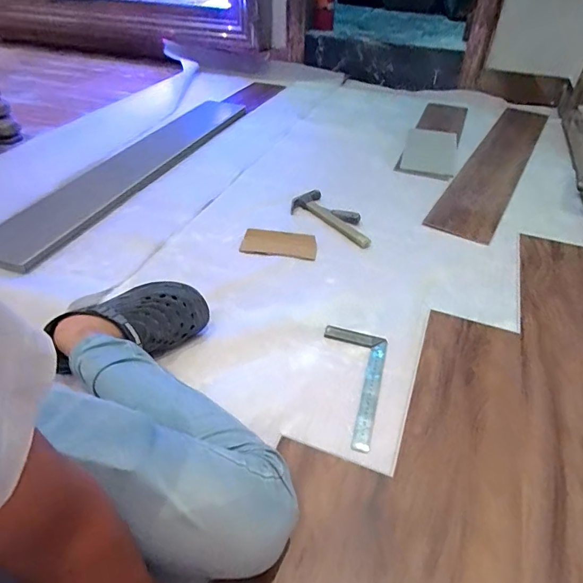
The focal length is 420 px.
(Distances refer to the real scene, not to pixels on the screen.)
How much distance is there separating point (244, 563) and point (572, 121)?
5.602ft

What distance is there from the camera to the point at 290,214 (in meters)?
1.159

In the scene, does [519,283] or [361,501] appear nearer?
[361,501]

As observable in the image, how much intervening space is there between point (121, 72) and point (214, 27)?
537 millimetres

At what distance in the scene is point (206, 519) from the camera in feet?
1.428

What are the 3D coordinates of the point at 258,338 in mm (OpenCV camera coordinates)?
(-65, 93, 838)

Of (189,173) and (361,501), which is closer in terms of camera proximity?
(361,501)

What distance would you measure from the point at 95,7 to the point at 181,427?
2.218 metres

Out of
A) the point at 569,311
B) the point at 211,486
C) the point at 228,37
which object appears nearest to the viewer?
the point at 211,486

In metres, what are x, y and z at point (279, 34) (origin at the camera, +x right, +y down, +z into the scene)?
(-0.055, -1.131, 1.853)

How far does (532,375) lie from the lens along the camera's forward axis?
0.776m

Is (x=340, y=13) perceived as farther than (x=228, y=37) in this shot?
Yes

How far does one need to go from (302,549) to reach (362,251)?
26.37 inches

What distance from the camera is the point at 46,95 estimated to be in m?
1.944

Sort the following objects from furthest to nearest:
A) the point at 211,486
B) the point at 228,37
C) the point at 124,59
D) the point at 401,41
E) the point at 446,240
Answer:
the point at 124,59 > the point at 228,37 > the point at 401,41 > the point at 446,240 > the point at 211,486

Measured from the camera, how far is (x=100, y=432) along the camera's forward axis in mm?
440

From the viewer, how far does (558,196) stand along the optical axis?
1199 millimetres

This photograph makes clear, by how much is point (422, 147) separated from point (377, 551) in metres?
1.267

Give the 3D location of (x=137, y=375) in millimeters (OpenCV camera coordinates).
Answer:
(-223, 122, 611)

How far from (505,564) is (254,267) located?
72.6 centimetres

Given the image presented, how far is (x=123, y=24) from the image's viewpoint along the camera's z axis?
205.5 cm

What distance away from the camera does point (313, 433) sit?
0.690 m

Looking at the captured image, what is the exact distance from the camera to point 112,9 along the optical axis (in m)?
1.902
